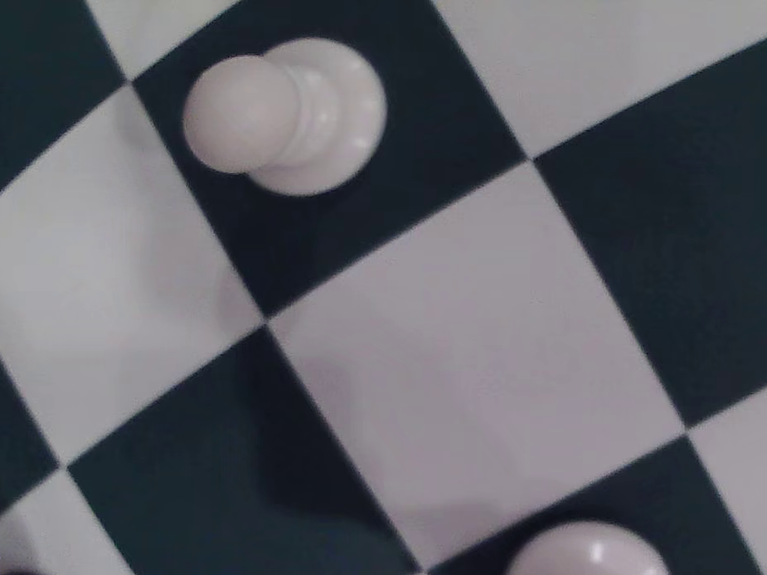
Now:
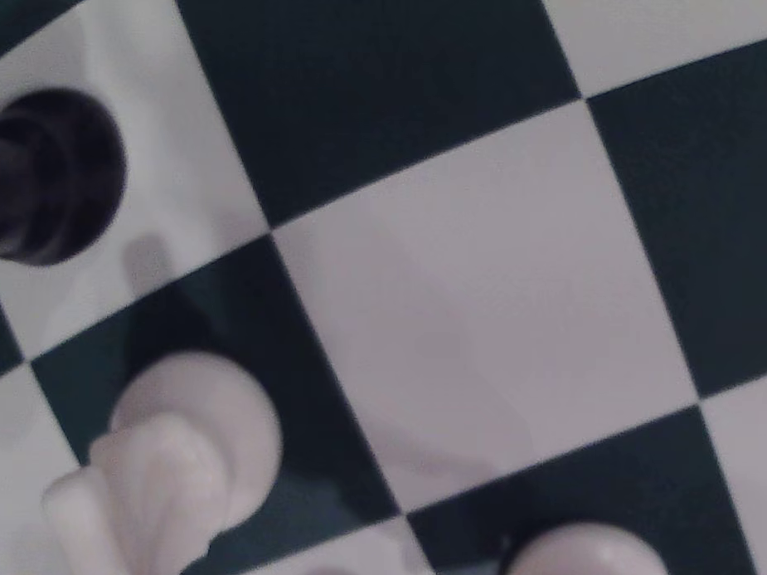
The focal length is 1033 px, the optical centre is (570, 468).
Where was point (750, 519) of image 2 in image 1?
out of view
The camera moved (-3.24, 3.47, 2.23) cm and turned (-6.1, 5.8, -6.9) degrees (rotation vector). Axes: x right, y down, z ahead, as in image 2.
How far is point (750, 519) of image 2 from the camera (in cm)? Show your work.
In image 1: out of view, so can't triangulate
Depth by eye ≈ 12.1 cm
